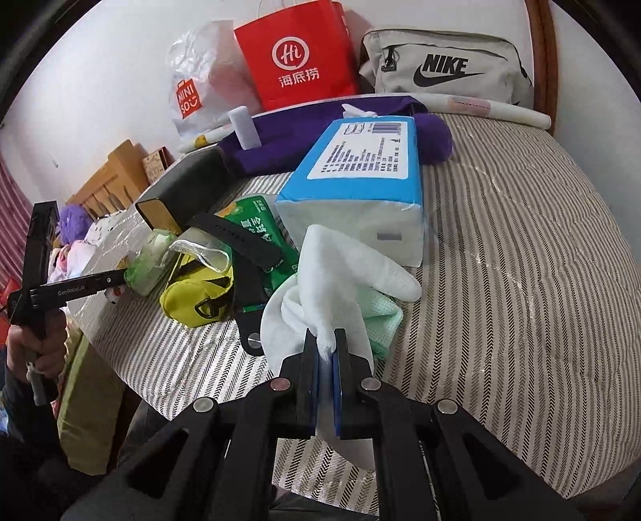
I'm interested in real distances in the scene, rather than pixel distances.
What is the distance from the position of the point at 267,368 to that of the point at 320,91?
0.55 meters

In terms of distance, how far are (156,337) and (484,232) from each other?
29.3 cm

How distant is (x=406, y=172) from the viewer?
134mm

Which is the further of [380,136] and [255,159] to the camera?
[255,159]

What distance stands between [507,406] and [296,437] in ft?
0.38

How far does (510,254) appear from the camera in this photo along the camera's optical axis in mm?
149

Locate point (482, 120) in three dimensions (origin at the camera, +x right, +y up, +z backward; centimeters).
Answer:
(28.5, 27.5, -31.6)

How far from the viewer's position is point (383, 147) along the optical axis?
160 mm

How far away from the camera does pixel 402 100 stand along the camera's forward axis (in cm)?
32.5

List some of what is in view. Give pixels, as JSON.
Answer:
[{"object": "pale green mesh cloth", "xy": [385, 317]}]

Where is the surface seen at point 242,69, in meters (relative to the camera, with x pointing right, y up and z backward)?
(-0.209, 0.512, -0.440)

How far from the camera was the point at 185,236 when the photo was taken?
0.678 ft

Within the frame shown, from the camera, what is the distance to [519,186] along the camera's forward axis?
0.19 m

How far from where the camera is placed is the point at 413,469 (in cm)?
4.0

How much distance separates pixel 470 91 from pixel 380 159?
1.262 ft

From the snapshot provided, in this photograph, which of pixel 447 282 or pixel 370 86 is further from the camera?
pixel 370 86

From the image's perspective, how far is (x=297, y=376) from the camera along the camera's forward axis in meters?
0.08

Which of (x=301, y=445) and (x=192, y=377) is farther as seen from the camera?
(x=192, y=377)
